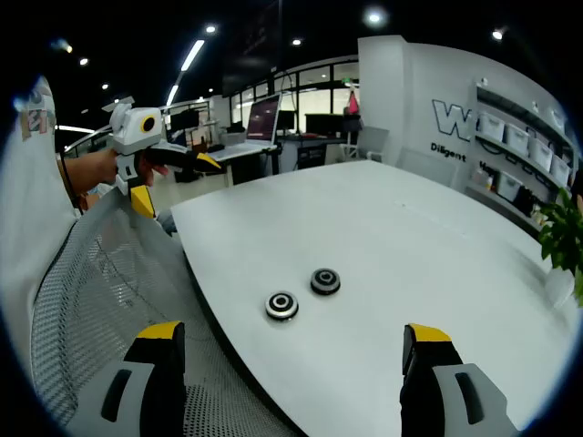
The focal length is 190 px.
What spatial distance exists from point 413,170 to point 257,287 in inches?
50.42

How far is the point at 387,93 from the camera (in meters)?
1.601

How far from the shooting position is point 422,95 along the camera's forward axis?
130.8 cm

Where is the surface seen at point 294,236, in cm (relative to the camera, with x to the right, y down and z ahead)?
(0.1, 1.3, 41.4)

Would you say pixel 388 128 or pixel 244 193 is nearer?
pixel 244 193

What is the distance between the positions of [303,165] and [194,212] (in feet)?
6.061

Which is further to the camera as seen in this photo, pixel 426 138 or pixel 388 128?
pixel 388 128

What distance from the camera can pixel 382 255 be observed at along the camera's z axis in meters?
0.352

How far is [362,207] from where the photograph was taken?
1.820 feet

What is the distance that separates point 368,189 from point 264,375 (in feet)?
2.311

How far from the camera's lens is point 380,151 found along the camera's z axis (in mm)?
1991

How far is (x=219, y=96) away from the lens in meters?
3.829

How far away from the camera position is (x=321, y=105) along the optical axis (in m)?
3.156

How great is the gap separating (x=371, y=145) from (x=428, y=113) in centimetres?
85.5

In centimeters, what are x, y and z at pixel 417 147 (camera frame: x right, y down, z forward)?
(132.3, -89.0, 160.9)

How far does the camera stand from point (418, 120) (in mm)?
1476

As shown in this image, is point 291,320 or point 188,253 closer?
point 291,320
